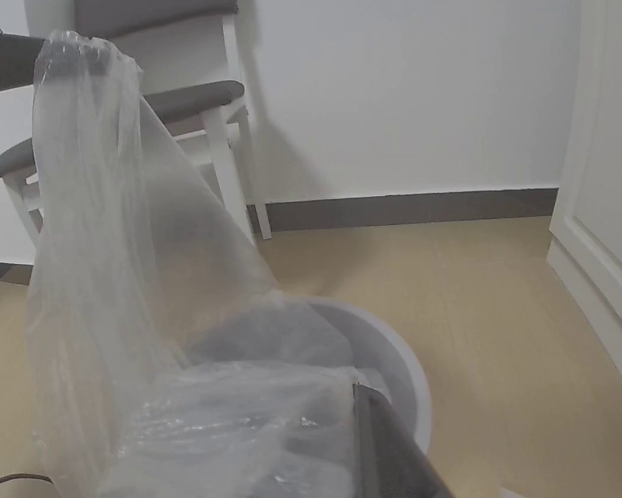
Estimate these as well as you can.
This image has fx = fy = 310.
Query: Need depth of pixel (365,125) from the camera. Measure in cm. Roughly is fine. Digits only.
Result: 71
Query: Is pixel (277,248) farther from the camera than pixel (370,283), or is it the other way around?
Result: pixel (277,248)
Query: Range to pixel (485,471), in cm? Roughly is fine. Digits only.
Result: 31
Query: farther from camera: pixel (404,280) or pixel (553,445)?
Result: pixel (404,280)
Query: Estimate how far from the lens pixel (419,91) is. Measure in cm. Roughly is fine. Digits only.
Result: 64
